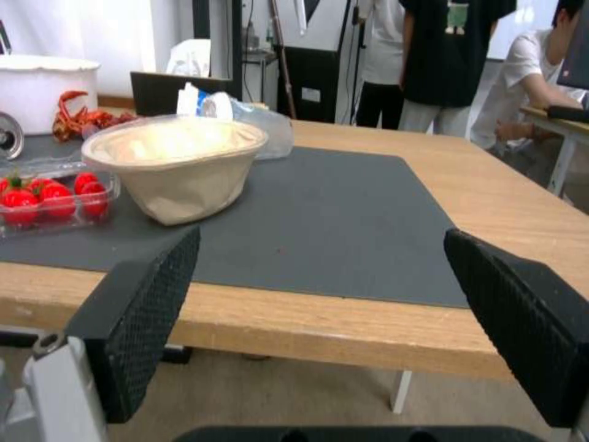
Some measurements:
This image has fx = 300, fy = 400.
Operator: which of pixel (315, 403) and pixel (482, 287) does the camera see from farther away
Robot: pixel (315, 403)
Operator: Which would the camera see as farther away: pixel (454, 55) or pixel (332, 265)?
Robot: pixel (454, 55)
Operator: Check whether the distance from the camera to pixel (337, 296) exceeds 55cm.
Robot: no
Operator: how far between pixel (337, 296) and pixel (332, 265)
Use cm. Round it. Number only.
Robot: 4
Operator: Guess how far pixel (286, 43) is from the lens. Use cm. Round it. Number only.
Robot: 259
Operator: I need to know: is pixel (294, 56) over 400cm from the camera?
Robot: no
